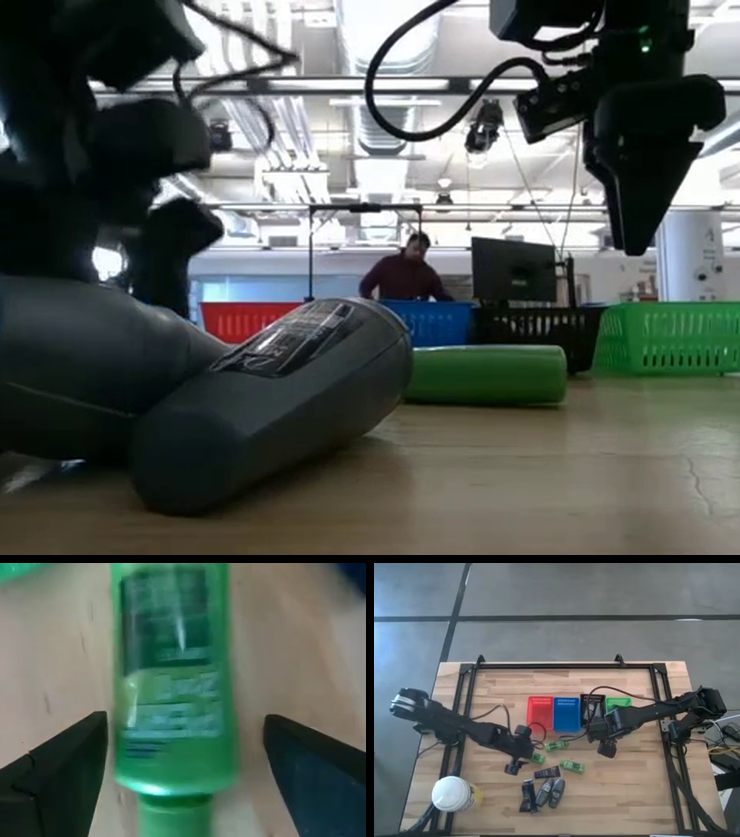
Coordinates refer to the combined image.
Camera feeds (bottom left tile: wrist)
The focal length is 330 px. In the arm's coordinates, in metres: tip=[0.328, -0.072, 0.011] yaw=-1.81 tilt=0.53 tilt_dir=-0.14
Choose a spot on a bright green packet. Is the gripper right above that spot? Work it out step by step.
Bright green packet: pixel (169, 666)
Going straight down, the gripper lands at: (187, 726)
Gap right in the image: about -0.005 m
Gap up in the image: about 0.015 m
Image right, in the arm's axes = (cos(yaw), sin(yaw)) = (cos(-1.81), sin(-1.81)) = (-0.237, -0.972)
Image up, in the arm's axes = (-sin(yaw), cos(yaw)) = (0.972, -0.237)
Move = gap right * image right + gap up * image up = -0.005 * (-0.237, -0.972) + 0.015 * (0.972, -0.237) = (0.016, 0.001) m
New position = tip + move = (0.328, -0.072) + (0.016, 0.001) = (0.344, -0.071) m
Length of the move = sqrt(0.016^2 + 0.001^2) = 0.016 m
Lined up (within 0.02 m)? 0.016 < 0.02, so yes
